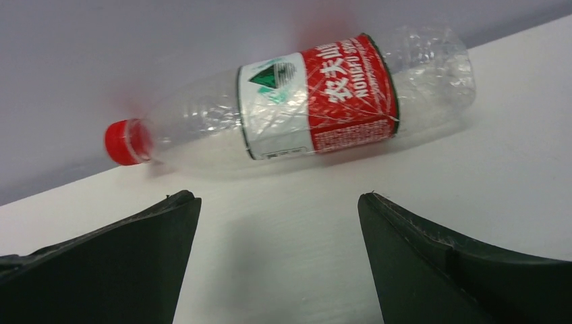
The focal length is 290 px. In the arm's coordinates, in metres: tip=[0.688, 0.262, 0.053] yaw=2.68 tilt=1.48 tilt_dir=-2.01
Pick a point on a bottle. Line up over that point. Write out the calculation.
Bottle: pixel (334, 97)
Where the gripper would land: (293, 221)
Gap right in the image ≈ 0.036 m
Gap up in the image ≈ 0.044 m
Image right, in the arm's axes = (cos(yaw), sin(yaw)) = (cos(2.68), sin(2.68)) = (-0.895, 0.445)
Image up, in the arm's axes = (-sin(yaw), cos(yaw)) = (-0.445, -0.895)
Move = gap right × image right + gap up × image up = 0.036 × (-0.895, 0.445) + 0.044 × (-0.445, -0.895) = (-0.052, -0.023) m
New position = tip + move = (0.688, 0.262) + (-0.052, -0.023) = (0.636, 0.239) m
Distance to move = √((-0.052)² + (-0.023)²) = 0.057 m
Already lined up (within 0.02 m)? 0.057 ≥ 0.02, so no
